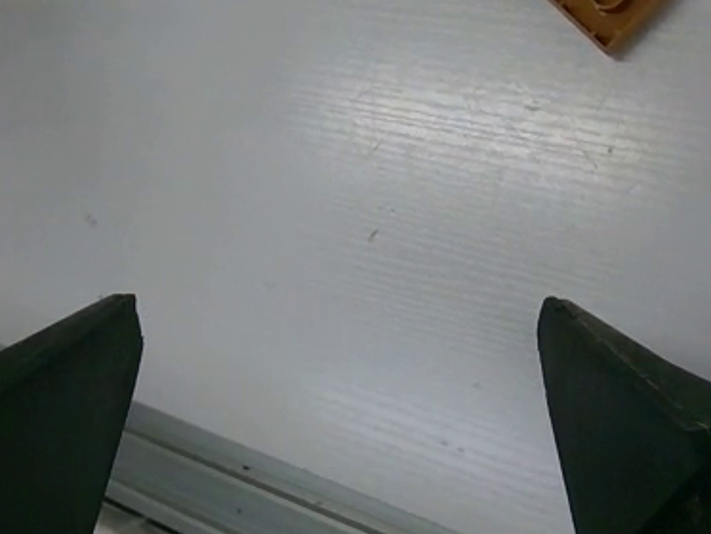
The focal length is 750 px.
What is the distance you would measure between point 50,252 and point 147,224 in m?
0.072

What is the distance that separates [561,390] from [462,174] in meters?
0.167

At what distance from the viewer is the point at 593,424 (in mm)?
114

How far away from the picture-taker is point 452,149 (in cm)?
29.1

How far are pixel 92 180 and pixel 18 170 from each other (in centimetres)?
5.8

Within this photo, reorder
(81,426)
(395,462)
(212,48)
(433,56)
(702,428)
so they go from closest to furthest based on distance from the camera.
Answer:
(702,428)
(81,426)
(433,56)
(395,462)
(212,48)

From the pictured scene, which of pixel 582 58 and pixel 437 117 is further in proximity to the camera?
pixel 437 117

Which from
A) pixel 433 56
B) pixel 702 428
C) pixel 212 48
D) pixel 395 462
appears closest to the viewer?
pixel 702 428

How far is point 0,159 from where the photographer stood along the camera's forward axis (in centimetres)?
42.0

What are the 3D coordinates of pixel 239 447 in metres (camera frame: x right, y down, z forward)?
(-0.054, 0.083, 0.354)

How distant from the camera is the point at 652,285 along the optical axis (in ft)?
0.850

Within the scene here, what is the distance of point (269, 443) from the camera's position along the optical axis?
0.343m

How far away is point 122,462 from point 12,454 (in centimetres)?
31.7

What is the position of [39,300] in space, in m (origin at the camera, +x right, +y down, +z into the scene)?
(-0.173, 0.018, 0.411)

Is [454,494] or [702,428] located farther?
[454,494]

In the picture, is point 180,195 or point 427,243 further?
point 180,195

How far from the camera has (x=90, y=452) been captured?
0.416 ft

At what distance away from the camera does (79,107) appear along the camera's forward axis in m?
0.388

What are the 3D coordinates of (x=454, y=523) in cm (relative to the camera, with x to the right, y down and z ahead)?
(3.9, 10.1, 30.2)

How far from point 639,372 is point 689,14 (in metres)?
0.191

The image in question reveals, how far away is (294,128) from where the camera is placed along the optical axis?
0.325 meters

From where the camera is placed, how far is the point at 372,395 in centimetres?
31.6

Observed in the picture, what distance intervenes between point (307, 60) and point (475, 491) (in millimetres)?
191
